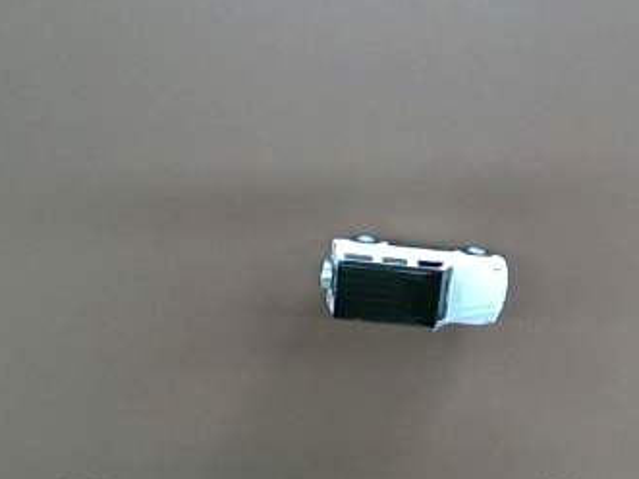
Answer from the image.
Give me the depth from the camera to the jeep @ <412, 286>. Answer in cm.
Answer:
Approximately 49.7 centimeters.
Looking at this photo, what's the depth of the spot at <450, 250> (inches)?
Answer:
21.2 inches, roughly.
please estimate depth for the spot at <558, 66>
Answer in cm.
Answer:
The spot at <558, 66> sits about 50.0 centimeters away.
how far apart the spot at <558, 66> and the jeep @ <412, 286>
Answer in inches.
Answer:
Best guess: 7.1 inches.
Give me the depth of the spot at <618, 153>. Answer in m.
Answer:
It's 0.511 meters away.
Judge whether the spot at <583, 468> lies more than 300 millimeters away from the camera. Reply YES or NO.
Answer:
YES
